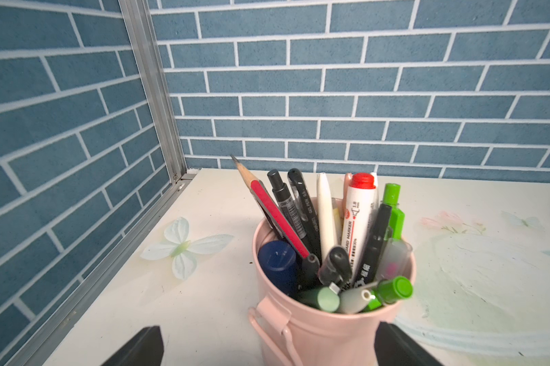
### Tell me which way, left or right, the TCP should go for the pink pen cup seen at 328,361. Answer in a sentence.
With respect to the fingers, the pink pen cup seen at 328,361 is located on the right.

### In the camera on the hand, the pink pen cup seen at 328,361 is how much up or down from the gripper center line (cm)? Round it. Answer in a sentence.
Measured in the wrist cam image, the pink pen cup seen at 328,361's vertical distance from the end effector's aim line is 5 centimeters down.

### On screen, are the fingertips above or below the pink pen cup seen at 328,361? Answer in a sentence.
In the shot, the fingertips are above the pink pen cup seen at 328,361.

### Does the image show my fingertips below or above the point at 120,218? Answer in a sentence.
In the image, the fingertips are below the point at 120,218.

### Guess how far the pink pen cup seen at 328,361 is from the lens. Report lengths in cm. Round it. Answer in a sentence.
The picture puts the pink pen cup seen at 328,361 at a depth of 13 centimeters.

